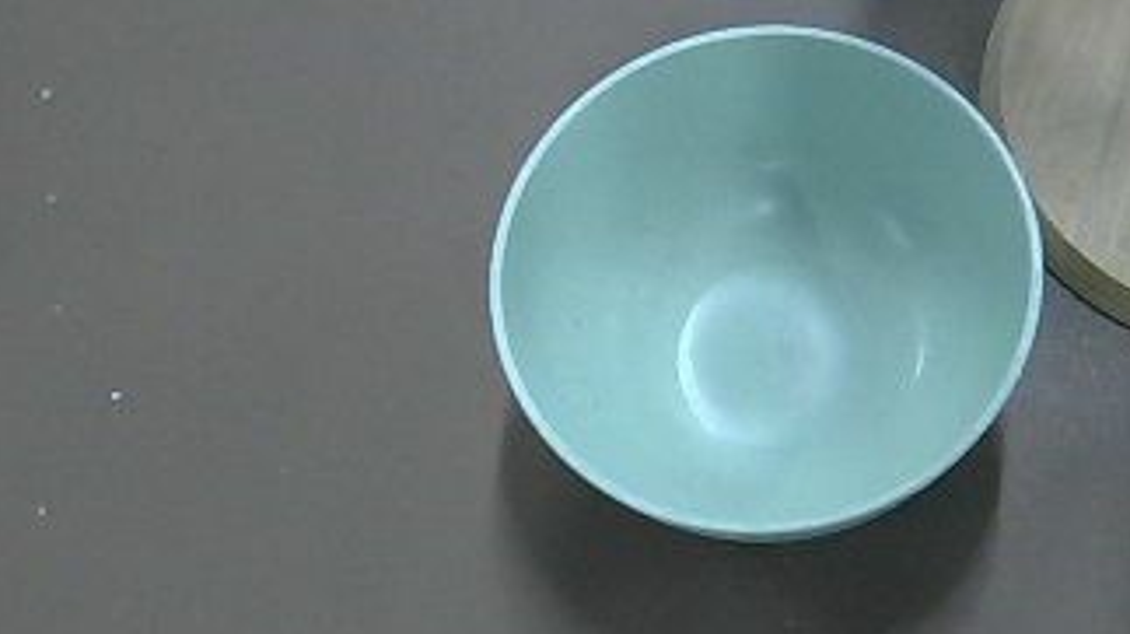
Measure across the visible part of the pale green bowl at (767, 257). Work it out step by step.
True span ≈ 13.1 cm
Opposite edges: (524, 403), (1009, 160)
Span in pixels = sqrt((1009 - 524)^2 + (403 - 160)^2) = 542 px
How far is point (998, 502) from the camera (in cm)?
42.9
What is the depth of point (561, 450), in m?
0.377
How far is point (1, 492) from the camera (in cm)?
44.8
